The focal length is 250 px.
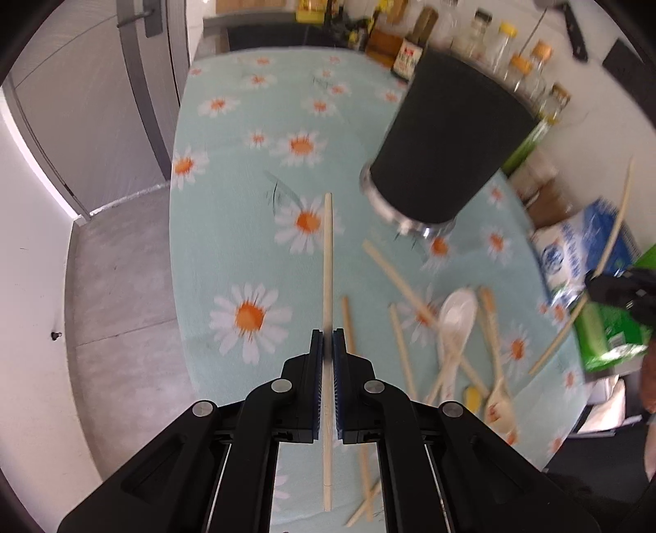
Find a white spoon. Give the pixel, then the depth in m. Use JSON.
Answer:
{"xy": [455, 320], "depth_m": 0.198}

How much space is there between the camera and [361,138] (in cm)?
29.2

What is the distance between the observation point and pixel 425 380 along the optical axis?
0.629 feet

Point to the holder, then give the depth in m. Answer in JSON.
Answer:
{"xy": [447, 135], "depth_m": 0.148}

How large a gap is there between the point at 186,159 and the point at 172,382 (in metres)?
1.008

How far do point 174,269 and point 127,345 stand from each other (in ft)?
3.641

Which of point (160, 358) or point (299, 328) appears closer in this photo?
point (299, 328)

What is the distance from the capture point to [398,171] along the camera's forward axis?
205 mm

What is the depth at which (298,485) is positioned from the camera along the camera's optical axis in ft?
0.465

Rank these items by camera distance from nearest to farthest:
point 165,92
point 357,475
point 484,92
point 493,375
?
point 484,92, point 357,475, point 493,375, point 165,92

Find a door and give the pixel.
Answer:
[103,103]

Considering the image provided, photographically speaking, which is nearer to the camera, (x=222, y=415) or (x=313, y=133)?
(x=222, y=415)

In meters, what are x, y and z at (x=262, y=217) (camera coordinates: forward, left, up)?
(0.221, 0.061, 0.052)

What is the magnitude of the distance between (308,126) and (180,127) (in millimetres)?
175

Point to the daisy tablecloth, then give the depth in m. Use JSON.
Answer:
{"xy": [246, 164], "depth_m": 0.242}

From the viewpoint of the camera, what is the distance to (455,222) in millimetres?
265

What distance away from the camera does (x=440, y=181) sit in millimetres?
184

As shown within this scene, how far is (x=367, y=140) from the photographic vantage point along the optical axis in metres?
0.293

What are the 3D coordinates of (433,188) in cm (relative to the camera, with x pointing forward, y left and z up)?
(19.4, -8.8, 7.3)

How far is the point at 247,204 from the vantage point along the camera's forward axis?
0.734ft

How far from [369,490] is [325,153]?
0.337 metres

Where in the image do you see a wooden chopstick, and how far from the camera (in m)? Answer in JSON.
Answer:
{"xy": [327, 263], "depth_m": 0.155}
